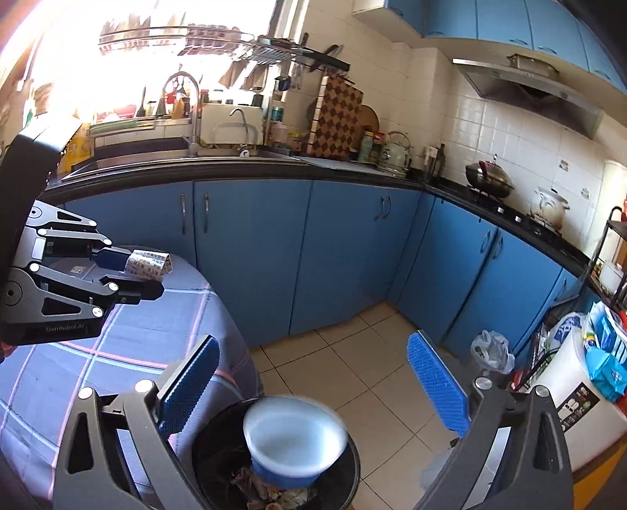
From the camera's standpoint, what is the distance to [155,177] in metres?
0.460

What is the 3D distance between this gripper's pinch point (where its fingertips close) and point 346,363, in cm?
98.6

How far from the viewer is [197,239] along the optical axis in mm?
608

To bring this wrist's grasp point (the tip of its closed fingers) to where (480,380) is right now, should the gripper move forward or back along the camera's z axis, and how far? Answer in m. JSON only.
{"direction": "back", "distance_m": 0.062}

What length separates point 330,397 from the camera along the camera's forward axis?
2.800 feet

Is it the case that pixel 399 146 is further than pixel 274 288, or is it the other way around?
pixel 399 146

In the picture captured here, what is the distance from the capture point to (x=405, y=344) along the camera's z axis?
1172 millimetres

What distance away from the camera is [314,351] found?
1052mm

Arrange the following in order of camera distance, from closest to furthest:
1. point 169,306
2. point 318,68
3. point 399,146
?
point 169,306
point 318,68
point 399,146

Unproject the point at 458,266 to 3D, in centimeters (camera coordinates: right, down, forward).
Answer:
(69.9, -0.2, 100.9)

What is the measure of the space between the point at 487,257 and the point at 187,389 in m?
1.163

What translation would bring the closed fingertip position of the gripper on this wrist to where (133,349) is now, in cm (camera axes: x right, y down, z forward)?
(-25.0, 7.8, 12.3)

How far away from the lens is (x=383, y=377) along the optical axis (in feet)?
3.189

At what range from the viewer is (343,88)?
3.076ft

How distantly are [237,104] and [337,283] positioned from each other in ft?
3.142

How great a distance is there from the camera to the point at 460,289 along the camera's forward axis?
1.012 meters

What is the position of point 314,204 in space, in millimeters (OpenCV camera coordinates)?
(6, -206, 774)

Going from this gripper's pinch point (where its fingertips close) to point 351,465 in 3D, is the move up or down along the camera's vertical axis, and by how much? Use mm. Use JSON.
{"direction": "down", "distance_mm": 231}

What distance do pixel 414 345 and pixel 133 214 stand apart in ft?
2.069

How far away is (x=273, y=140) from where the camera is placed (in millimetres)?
1023

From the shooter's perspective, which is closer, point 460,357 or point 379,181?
point 379,181

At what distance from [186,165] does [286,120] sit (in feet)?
2.495

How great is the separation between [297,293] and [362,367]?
1.495 ft

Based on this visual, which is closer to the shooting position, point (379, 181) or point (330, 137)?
point (379, 181)

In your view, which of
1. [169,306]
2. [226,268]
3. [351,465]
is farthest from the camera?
[226,268]

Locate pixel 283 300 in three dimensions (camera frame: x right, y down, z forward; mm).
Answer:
(-114, 129, 925)

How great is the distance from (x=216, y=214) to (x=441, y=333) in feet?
3.928
